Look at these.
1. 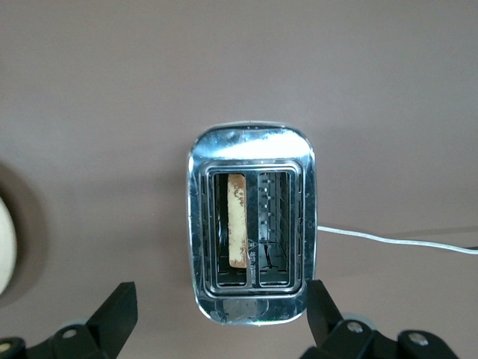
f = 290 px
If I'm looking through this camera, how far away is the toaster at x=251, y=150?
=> ~329 mm
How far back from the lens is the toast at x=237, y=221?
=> ~336 mm
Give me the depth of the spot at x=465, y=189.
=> ~514 mm
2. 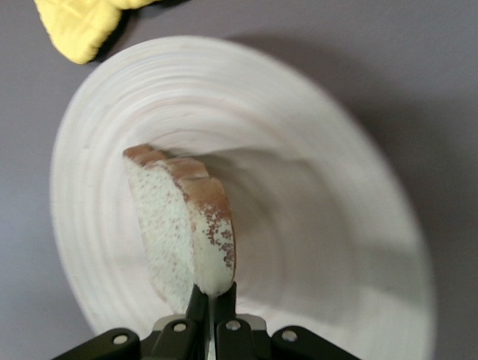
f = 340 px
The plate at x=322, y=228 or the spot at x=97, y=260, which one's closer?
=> the plate at x=322, y=228
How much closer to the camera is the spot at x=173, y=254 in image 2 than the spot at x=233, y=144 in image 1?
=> 132 mm
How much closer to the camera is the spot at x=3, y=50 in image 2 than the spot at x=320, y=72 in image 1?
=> 126 mm
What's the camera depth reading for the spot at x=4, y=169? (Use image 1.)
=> ~514 mm
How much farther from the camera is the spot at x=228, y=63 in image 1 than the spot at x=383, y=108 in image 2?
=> 303 mm
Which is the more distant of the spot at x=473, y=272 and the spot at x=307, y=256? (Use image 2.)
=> the spot at x=307, y=256
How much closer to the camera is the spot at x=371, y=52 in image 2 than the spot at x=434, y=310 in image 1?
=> 362 mm
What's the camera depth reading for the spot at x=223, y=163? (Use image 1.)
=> ~330 mm
